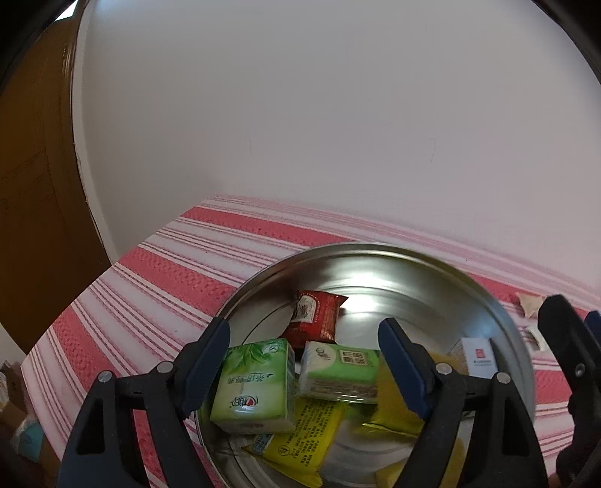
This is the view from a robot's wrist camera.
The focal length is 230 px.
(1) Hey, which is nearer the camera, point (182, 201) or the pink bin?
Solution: Pink bin not visible
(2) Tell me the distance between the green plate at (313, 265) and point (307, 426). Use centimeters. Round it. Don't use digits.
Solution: Not found
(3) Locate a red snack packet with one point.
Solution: (316, 315)
